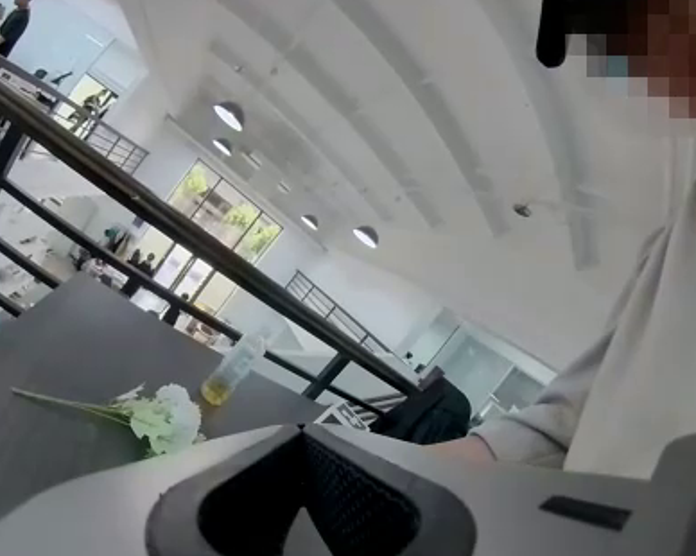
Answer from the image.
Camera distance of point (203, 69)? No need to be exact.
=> ~423 cm
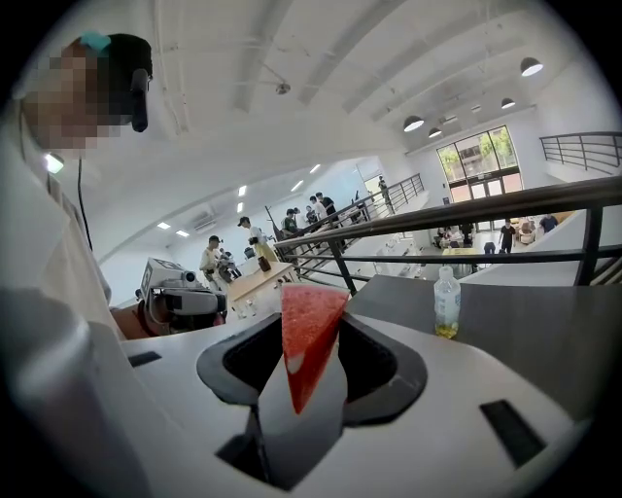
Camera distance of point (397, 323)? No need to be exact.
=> ~42 cm
